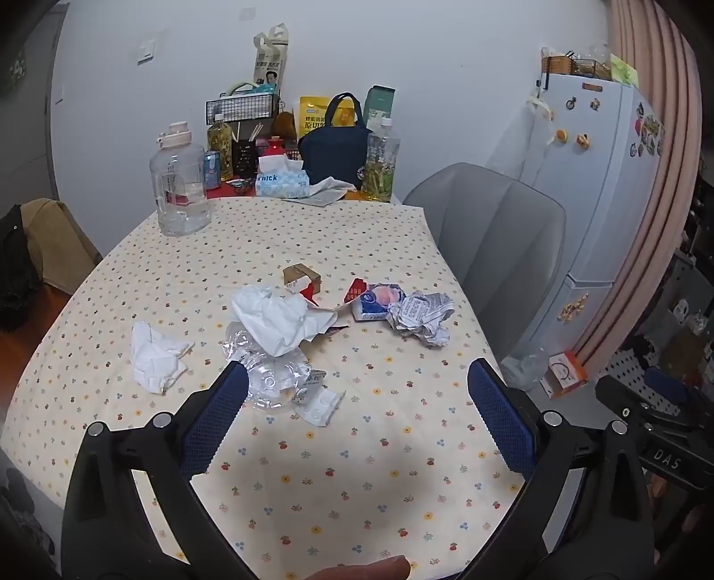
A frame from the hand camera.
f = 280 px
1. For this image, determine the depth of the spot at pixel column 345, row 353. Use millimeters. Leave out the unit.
298
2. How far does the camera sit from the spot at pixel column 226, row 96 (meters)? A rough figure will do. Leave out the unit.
0.76
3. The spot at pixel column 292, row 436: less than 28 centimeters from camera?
Yes.
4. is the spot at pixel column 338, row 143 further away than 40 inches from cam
No.
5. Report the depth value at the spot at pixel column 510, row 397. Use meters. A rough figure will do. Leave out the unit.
0.07
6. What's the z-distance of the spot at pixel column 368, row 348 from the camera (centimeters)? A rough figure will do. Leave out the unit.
31
